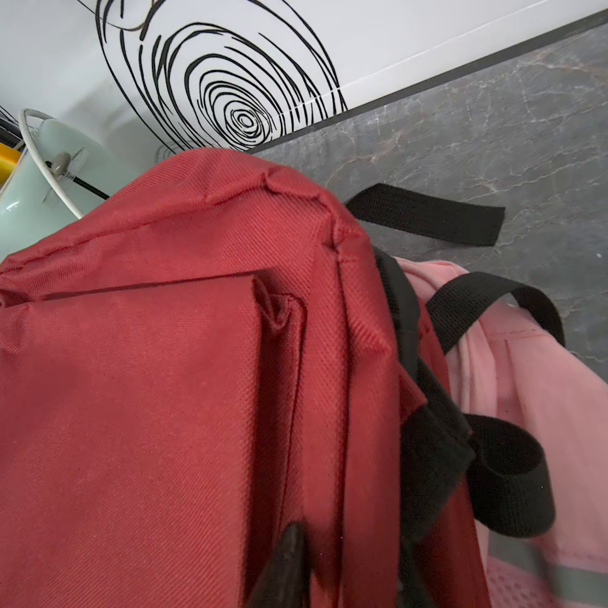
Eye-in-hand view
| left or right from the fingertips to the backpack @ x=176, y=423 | left |
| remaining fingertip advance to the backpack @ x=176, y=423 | 0.023 metres |
